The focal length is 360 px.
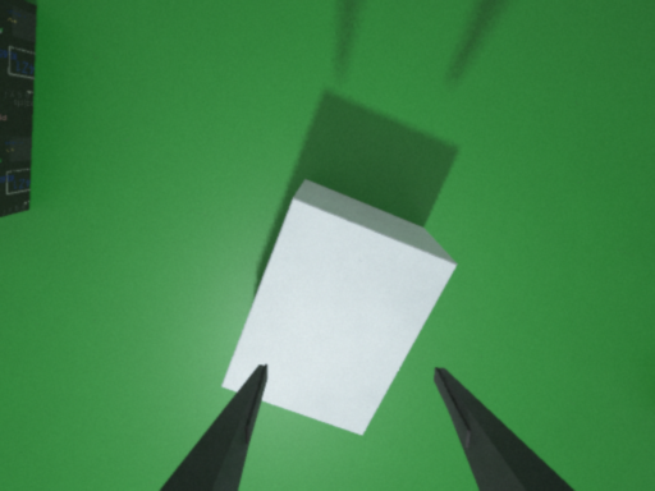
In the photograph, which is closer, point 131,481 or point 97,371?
point 97,371

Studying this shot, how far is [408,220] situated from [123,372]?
29.9 centimetres

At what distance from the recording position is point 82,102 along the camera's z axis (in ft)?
0.89

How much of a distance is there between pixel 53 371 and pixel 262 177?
27.9 cm

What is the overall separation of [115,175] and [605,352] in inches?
17.55

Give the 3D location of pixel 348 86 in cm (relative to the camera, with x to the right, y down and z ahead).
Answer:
(1.5, -11.6, 26.3)

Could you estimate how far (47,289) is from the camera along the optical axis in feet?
1.04

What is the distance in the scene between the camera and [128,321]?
0.33 m

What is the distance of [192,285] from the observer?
1.027ft

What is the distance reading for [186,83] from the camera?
0.868ft

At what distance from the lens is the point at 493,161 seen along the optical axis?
0.906 ft

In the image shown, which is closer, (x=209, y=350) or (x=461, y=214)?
(x=461, y=214)

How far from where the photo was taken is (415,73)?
0.850ft

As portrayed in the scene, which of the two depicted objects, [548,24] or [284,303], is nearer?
[284,303]

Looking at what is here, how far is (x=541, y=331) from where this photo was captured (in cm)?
31.9

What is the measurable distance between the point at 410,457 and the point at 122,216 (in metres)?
0.35

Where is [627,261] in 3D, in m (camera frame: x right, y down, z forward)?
(0.248, 0.013, 0.298)
